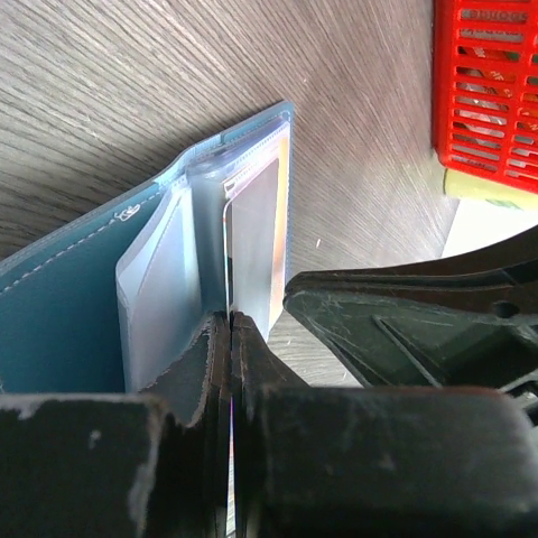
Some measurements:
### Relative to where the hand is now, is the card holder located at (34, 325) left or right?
left

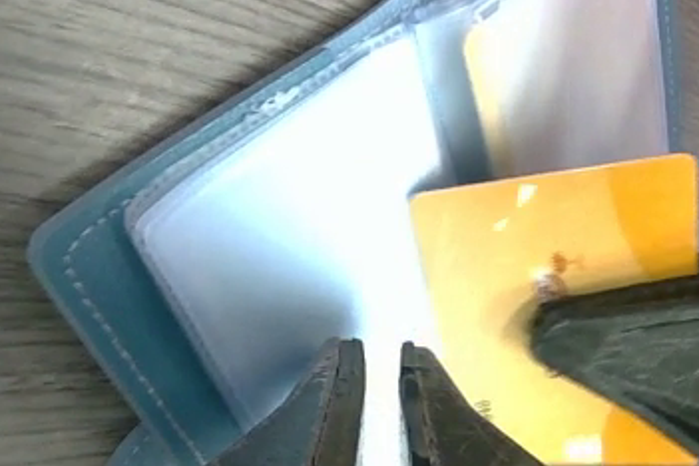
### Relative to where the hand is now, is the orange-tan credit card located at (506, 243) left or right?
right

